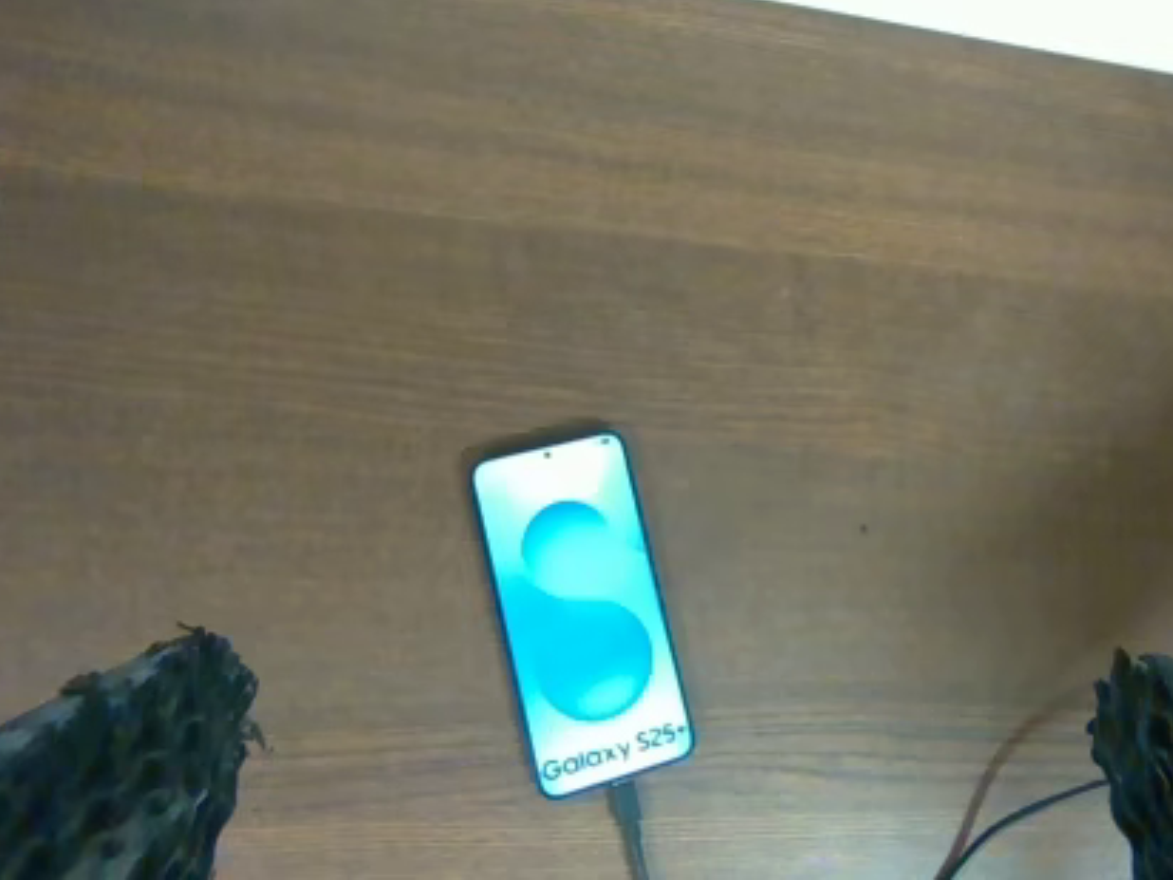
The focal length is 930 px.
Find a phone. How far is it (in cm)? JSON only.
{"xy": [596, 679], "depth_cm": 43.1}
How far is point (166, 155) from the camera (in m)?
0.435
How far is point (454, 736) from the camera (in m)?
0.420
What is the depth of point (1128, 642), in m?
0.513
